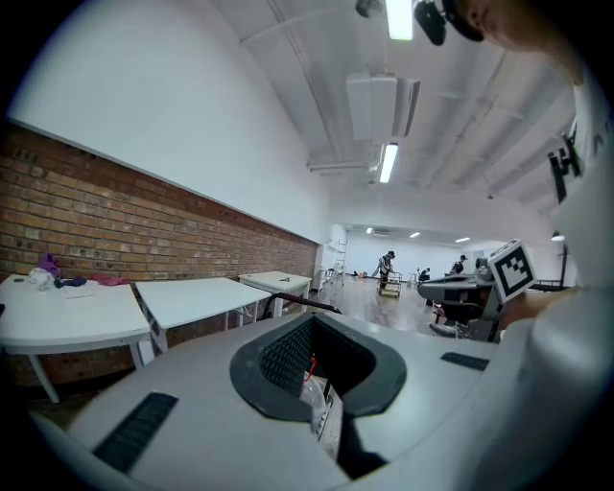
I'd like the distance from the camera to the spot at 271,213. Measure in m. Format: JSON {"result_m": 1.76}
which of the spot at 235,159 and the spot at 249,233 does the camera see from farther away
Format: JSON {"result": "spot at 249,233"}
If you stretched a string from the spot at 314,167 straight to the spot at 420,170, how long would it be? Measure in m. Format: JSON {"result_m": 2.64}
